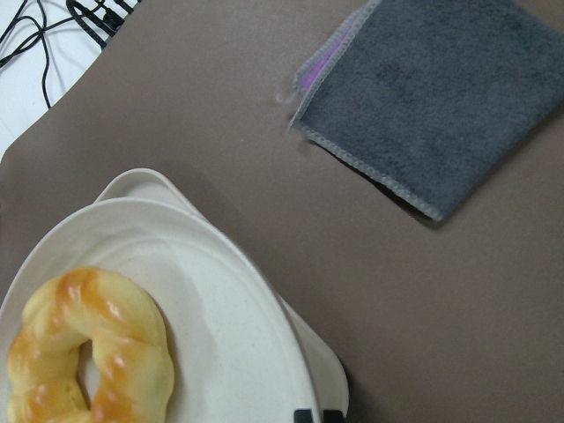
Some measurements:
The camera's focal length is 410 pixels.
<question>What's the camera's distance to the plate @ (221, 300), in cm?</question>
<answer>19.5 cm</answer>
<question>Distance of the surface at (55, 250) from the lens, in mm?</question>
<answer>232 mm</answer>
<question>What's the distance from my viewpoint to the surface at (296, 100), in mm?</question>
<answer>273 mm</answer>
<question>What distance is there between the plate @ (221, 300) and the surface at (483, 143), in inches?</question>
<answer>6.5 in</answer>
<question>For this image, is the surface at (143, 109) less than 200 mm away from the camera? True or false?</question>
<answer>false</answer>
